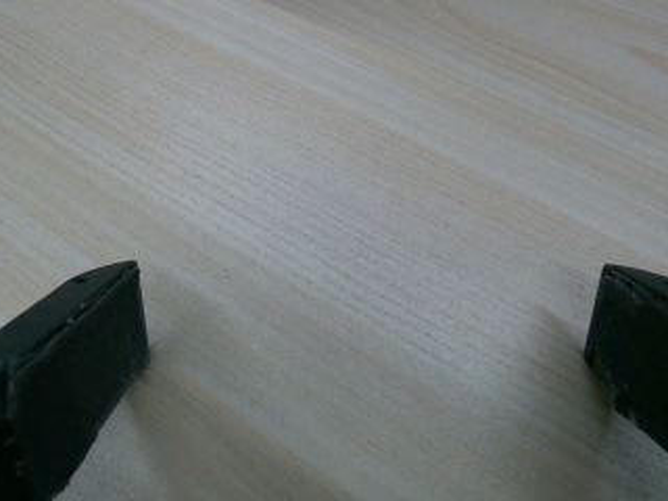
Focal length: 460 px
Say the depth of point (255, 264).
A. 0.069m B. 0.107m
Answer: B. 0.107m
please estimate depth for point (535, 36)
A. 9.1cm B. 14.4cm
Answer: B. 14.4cm
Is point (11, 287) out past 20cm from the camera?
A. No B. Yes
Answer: A. No
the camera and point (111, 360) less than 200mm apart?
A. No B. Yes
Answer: B. Yes
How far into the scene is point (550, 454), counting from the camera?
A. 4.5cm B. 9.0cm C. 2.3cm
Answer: B. 9.0cm
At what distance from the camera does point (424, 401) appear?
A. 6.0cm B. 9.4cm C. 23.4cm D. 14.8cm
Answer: B. 9.4cm
